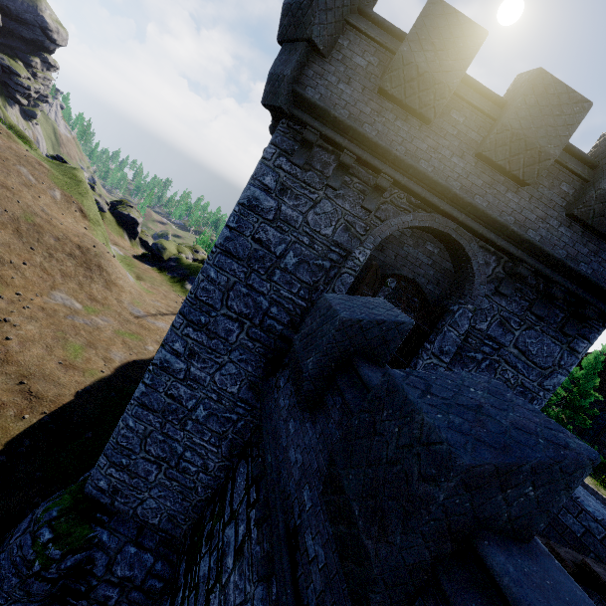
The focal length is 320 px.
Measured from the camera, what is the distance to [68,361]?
54.9 ft

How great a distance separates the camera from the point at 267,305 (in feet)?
27.4

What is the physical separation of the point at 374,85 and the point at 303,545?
848 centimetres

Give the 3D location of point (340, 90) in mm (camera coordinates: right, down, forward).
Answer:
(828, -4666, 6877)

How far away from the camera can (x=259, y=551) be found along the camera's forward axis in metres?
5.99

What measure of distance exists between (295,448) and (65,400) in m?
14.2

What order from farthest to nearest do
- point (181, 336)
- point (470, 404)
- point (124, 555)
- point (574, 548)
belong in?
point (124, 555) > point (181, 336) > point (574, 548) > point (470, 404)

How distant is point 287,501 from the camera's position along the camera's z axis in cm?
503

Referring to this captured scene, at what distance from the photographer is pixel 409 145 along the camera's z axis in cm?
703

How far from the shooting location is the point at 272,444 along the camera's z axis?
631 cm

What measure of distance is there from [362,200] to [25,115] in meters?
108

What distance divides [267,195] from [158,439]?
742 cm

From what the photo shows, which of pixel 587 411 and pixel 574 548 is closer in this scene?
pixel 574 548

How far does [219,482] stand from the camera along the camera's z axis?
9.38m

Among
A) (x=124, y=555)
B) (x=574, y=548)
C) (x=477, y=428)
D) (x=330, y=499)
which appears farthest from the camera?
(x=124, y=555)

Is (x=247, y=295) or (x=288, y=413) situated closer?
(x=288, y=413)

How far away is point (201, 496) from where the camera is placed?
9497mm

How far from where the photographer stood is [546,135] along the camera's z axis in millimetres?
6399

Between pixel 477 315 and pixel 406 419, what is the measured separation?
6.31 m

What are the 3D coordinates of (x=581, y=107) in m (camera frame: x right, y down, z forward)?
(5.61, -3.93, 6.28)

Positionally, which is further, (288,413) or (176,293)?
(176,293)

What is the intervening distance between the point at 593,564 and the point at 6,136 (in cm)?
4706

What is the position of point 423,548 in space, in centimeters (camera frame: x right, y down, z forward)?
(94, 192, 251)
